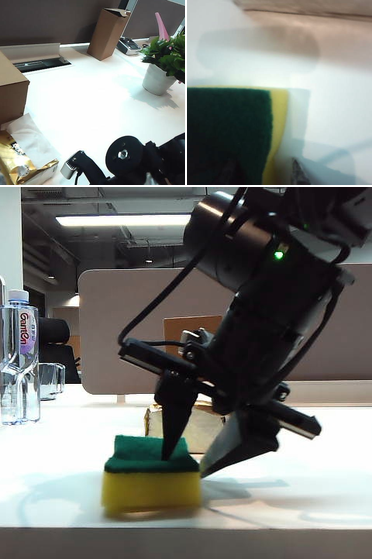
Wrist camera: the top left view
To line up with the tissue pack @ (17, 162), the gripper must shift left.
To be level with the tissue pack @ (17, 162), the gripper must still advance 218 mm.
